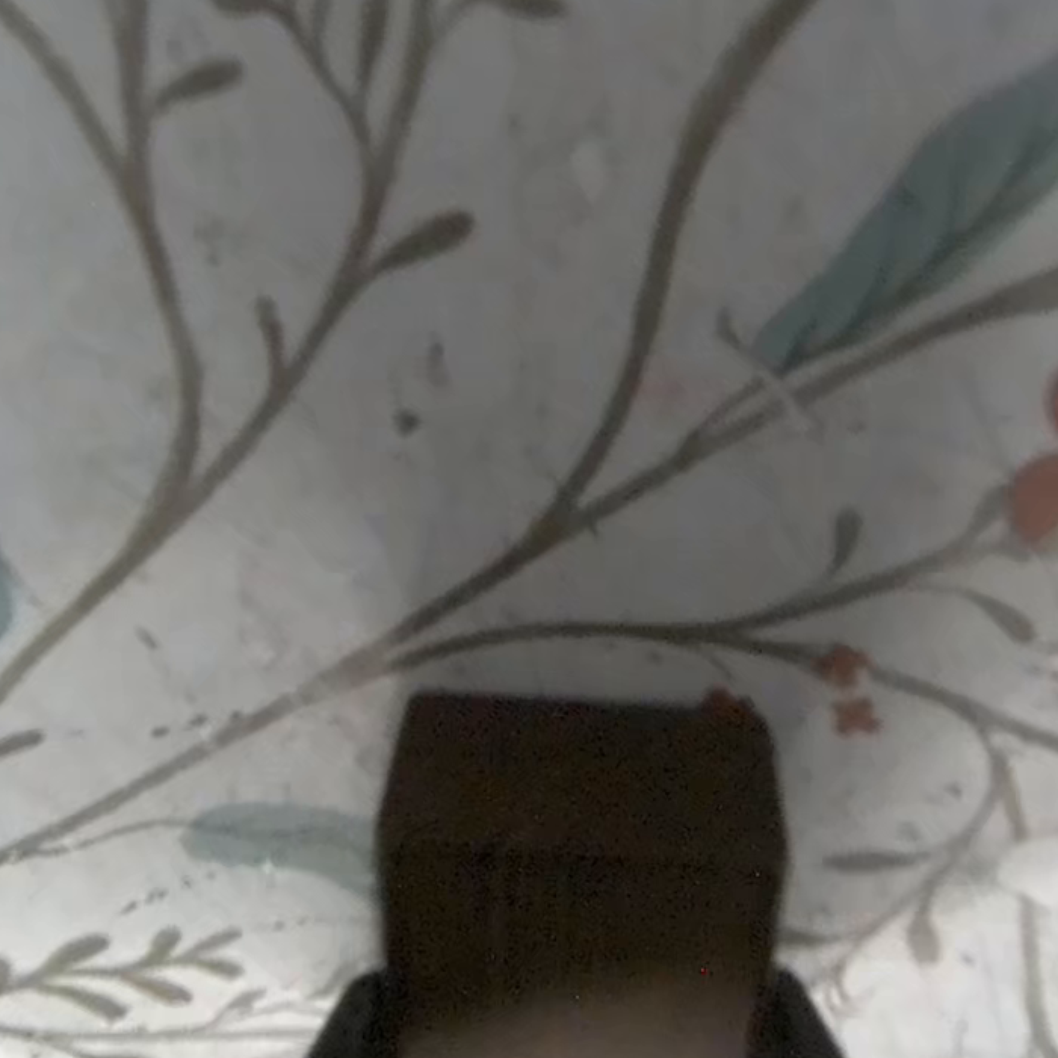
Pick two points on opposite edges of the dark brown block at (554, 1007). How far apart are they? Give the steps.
Actual span ≈ 2.9 cm
Opposite edges: (394, 1001), (755, 1015)
Span in pixels = sqrt((755 - 394)^2 + (1015 - 1001)^2) = 361 px
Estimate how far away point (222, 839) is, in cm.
9.2
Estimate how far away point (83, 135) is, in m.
0.07
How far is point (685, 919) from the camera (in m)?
0.07
